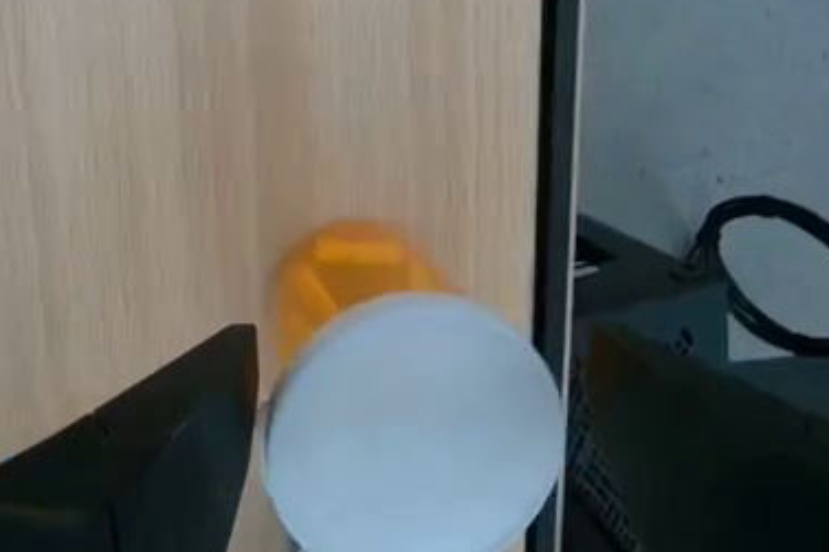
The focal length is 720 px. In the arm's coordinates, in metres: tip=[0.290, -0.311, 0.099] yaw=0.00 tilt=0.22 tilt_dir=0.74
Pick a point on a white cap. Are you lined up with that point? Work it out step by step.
White cap: at (414, 440)
Where the gripper would land: (419, 349)
Gap right in the image ≈ -0.003 m
Gap up in the image ≈ -0.008 m
Image right, in the arm's axes = (cos(yaw), sin(yaw)) = (cos(0.00), sin(0.00)) = (1.000, 0.000)
Image up, in the arm's axes = (-sin(yaw), cos(yaw)) = (0.000, 1.000)
Move = gap right · image right + gap up · image up = -0.003 · (1.000, 0.000) + (-0.008) · (0.000, 1.000) = (-0.003, -0.008) m
New position = tip + move = (0.290, -0.311) + (-0.003, -0.008) = (0.287, -0.319) m
Distance to move = √((-0.003)² + (-0.008)²) = 0.009 m
Lined up (within 0.02 m)? 0.009 < 0.02, so yes
